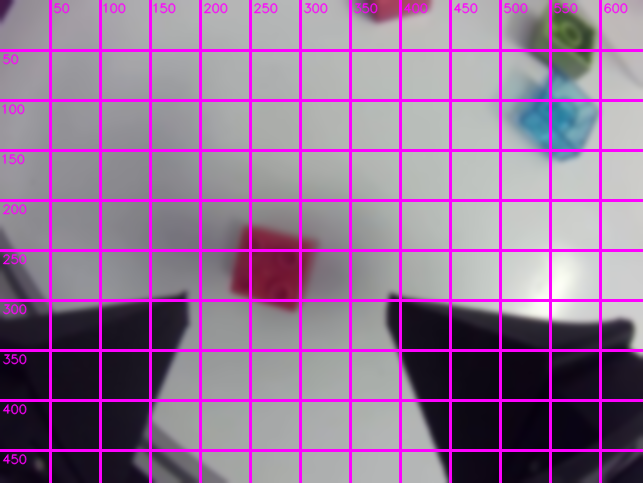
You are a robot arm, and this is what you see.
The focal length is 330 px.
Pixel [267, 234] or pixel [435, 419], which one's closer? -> Pixel [435, 419]
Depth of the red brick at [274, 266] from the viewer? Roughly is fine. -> 0.14 m
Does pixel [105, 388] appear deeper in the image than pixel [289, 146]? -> No
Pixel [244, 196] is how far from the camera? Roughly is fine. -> 0.16 m
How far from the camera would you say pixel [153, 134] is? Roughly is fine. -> 0.17 m
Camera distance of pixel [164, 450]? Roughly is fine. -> 0.17 m
